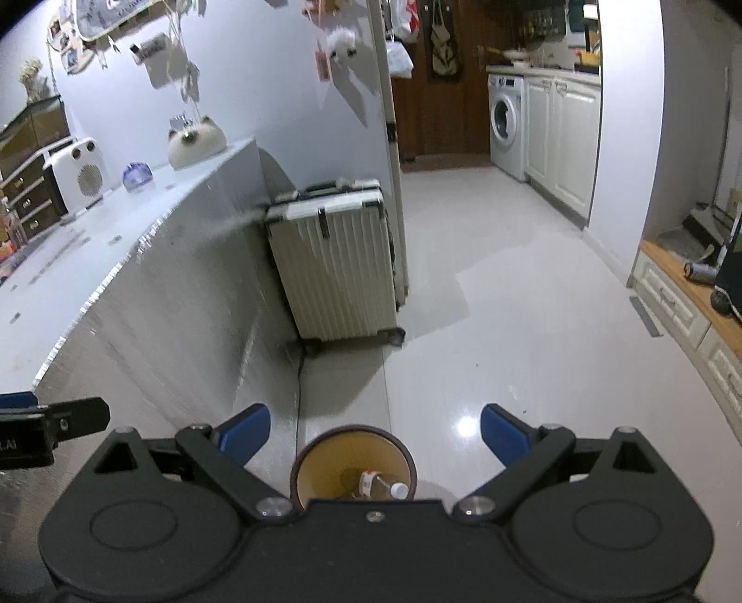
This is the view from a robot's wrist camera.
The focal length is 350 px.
Q1. Which horizontal direction does the suitcase at (x=330, y=241) take toward the washing machine at (x=506, y=88) in this image, right or left?
A1. Right

Q2. to bring the washing machine at (x=506, y=88) to the suitcase at (x=330, y=241), closer to camera or farther from camera?
A2. Closer

Q3. in the picture, is the suitcase at (x=330, y=241) down or up relative to the washing machine at (x=506, y=88)?
A3. Down

Q4. Is the suitcase at (x=330, y=241) too broad to fit between fingers with a 21 inches opening?
A4. No

